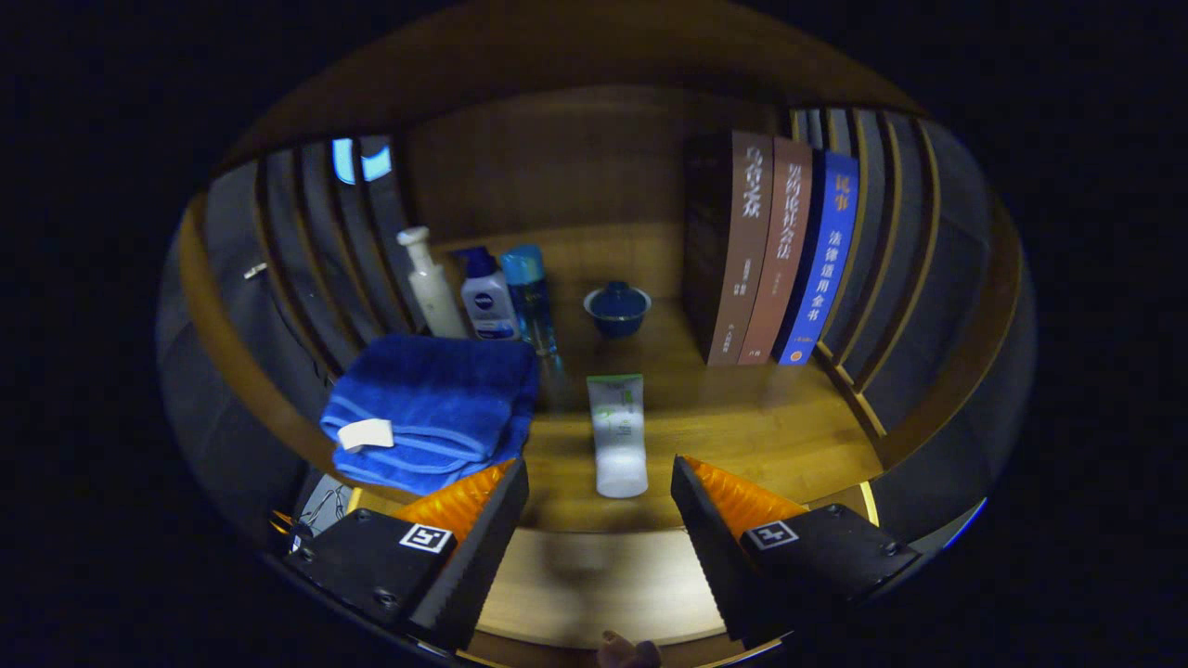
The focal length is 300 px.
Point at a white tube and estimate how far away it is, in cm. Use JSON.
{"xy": [616, 391], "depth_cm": 26.8}
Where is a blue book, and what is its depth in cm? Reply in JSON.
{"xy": [798, 346], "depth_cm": 28.4}
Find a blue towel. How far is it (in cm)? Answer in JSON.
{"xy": [447, 386], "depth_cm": 22.7}
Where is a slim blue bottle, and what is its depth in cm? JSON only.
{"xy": [522, 261], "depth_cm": 26.2}
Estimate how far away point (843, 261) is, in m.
0.208
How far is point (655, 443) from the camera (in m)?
0.240
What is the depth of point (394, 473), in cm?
18.0
